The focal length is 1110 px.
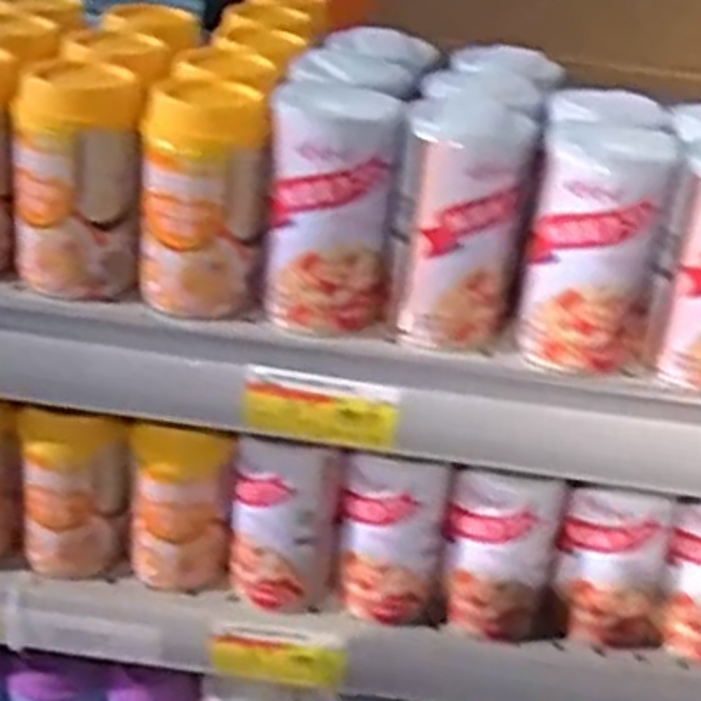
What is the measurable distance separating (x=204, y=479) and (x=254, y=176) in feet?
0.67

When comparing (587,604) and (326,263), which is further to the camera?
(587,604)

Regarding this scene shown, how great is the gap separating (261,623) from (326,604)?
4.1 cm

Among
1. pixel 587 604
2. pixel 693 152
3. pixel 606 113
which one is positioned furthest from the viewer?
pixel 587 604

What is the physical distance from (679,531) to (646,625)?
0.217ft

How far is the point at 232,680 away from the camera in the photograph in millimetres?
724

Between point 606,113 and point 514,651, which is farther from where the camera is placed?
point 514,651

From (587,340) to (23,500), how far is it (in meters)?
0.35

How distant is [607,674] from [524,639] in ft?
0.17

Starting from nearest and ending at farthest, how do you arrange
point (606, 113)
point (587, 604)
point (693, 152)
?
point (693, 152) < point (606, 113) < point (587, 604)

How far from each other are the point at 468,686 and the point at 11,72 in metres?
0.43

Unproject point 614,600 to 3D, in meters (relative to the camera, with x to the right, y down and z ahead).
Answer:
(0.156, 0.148, 0.656)

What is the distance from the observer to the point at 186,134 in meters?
0.55

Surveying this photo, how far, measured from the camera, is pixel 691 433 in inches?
22.22

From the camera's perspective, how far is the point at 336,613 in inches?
27.44

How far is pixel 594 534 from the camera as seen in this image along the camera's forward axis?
0.64 metres

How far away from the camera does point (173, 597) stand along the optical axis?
0.69m

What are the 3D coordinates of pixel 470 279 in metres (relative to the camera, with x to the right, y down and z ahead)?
(0.061, -0.036, 0.561)

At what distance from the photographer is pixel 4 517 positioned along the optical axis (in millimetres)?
696

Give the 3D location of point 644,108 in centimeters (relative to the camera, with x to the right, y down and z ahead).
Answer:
(16.0, -13.1, 58.9)

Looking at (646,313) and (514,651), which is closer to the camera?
(646,313)

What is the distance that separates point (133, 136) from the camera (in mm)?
555

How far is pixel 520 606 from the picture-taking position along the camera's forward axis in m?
0.66
